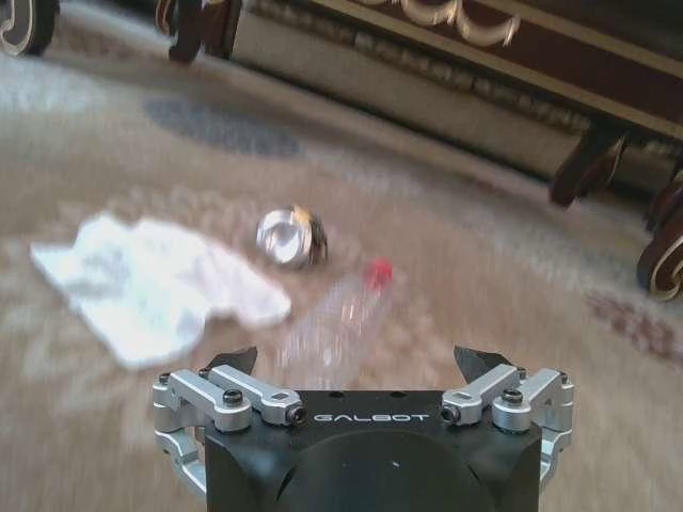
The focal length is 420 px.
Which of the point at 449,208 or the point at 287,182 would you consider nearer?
the point at 287,182

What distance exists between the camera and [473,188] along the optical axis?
4.248 feet

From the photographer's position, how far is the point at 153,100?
3.181 feet

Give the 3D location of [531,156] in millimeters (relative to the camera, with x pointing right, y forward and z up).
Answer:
(887, 1880, 465)

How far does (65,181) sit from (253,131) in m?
0.565

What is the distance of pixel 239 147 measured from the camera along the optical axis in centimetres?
87.2

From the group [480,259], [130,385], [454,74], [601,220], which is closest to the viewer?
[130,385]

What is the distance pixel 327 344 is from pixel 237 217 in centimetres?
31.9

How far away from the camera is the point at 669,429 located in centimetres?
46.8

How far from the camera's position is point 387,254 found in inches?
25.21

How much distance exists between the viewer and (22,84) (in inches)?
30.30

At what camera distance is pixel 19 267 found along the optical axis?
0.356m

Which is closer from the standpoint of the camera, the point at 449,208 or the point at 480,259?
the point at 480,259

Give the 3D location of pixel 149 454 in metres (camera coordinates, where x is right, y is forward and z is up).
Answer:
(-0.114, 0.253, -0.120)

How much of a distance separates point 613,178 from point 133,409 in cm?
279.7

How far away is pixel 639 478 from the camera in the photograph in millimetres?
380

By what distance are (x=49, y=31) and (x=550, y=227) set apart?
1.341 m

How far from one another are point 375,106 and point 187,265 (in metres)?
1.707

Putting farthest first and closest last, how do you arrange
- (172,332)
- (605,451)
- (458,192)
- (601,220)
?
1. (601,220)
2. (458,192)
3. (605,451)
4. (172,332)

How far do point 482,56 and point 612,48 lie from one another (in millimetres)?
221

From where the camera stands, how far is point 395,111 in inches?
75.07

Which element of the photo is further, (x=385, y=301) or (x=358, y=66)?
(x=358, y=66)

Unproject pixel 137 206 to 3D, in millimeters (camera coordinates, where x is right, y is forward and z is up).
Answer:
(-247, 517, 65)
